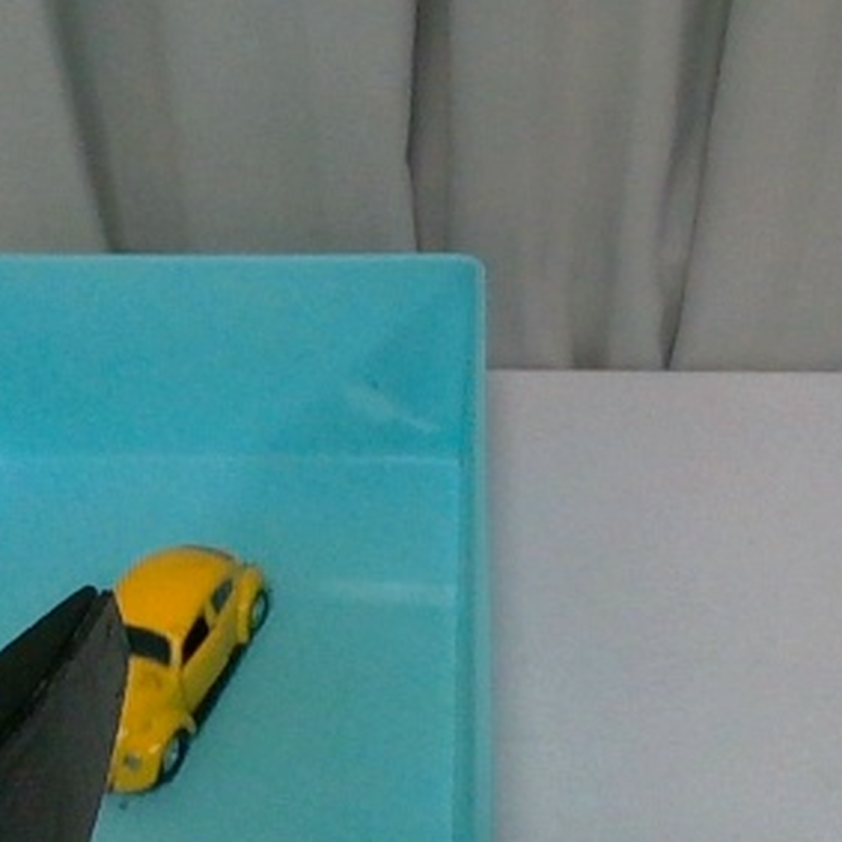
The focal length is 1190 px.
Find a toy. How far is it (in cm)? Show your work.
Pixel: (191, 599)
Opposite edges: (187, 753), (193, 545)
Size in the image = √((193 - 187)² + (753 - 545)²) = 208 px
True size ≈ 6.8 cm
Distance = focal length · true size / size in the image = 1190 · 6.8 / 208 = 38.9 cm
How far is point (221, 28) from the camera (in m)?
0.493
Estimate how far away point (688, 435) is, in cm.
57.5
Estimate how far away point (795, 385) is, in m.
0.615
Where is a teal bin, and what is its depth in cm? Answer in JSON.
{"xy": [34, 421], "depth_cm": 53.9}
